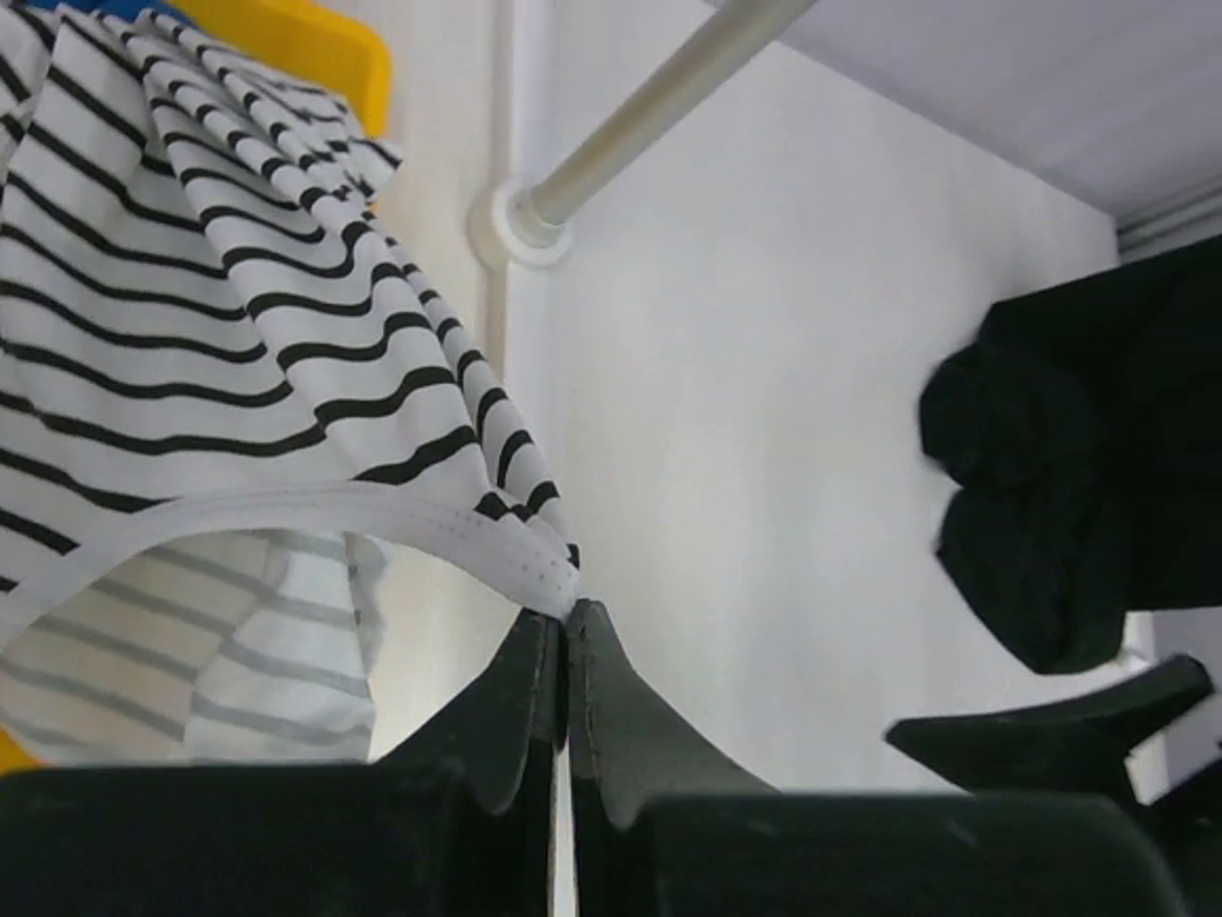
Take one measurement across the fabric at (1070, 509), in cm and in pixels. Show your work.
Actual size ≈ 32.8 cm
Opposite edges: (1070, 283), (1070, 671)
Apparent size = 671 - 283 = 388 px
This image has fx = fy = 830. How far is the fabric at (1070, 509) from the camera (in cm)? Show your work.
Distance from the camera = focal length · actual size / apparent size = 830 · 32.8 / 388 = 70.2 cm
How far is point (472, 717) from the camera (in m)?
0.089
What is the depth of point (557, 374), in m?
0.507
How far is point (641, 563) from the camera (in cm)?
51.6
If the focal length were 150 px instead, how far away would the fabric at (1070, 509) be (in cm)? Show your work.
Distance from the camera = focal length · actual size / apparent size = 150 · 32.8 / 388 = 12.7 cm
